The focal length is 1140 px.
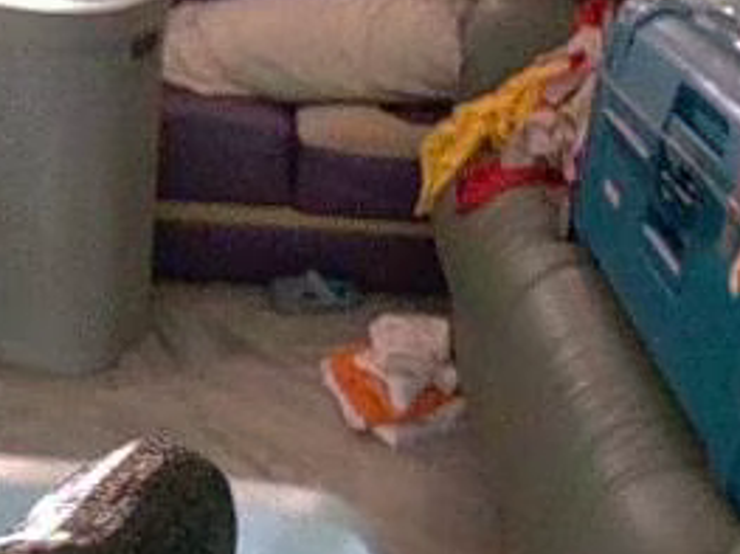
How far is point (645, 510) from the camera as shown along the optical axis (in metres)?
0.82

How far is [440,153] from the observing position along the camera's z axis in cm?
158.1

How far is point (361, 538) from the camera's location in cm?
45.2

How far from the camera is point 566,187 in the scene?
134.8 centimetres

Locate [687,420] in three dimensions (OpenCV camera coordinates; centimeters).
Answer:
(25.2, 11.3, 87.9)

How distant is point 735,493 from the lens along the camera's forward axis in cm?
76.2

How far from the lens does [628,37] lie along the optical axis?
43.34 inches

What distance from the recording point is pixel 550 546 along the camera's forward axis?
96.5cm

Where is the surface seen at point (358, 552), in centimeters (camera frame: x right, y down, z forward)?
(-0.4, 11.0, 45.0)

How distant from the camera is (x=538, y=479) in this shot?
103.1 centimetres

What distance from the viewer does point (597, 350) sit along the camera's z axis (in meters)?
1.03
